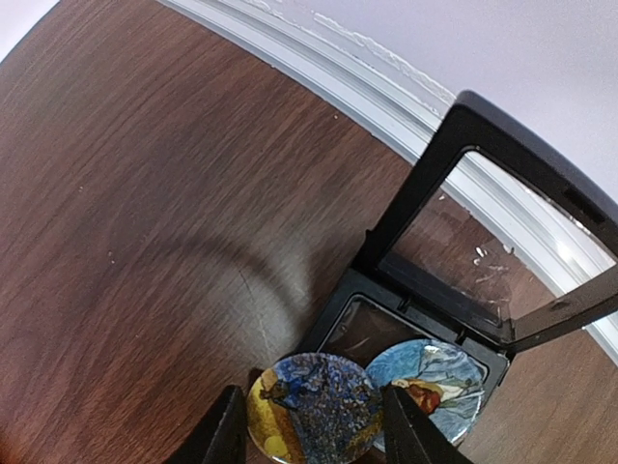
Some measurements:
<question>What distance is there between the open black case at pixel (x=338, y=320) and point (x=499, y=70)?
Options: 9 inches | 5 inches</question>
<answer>5 inches</answer>
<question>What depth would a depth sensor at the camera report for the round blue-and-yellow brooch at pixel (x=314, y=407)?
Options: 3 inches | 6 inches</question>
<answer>3 inches</answer>
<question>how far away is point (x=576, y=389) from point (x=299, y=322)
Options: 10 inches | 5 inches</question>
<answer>5 inches</answer>
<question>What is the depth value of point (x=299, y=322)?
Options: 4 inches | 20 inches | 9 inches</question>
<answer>4 inches</answer>
